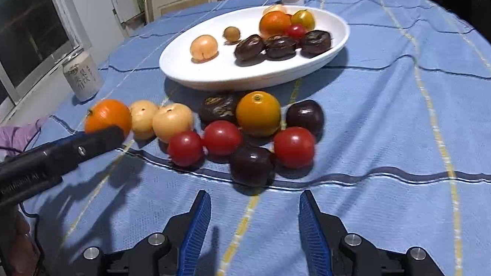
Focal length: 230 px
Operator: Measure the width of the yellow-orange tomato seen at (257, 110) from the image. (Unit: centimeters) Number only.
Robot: 3.5
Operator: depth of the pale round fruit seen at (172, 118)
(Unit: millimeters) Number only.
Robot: 189
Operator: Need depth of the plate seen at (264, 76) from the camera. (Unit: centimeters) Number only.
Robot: 19.6
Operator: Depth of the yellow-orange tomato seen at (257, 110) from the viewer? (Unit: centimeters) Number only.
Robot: 17.3
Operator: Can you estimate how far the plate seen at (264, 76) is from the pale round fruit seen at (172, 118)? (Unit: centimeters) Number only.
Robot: 8.7
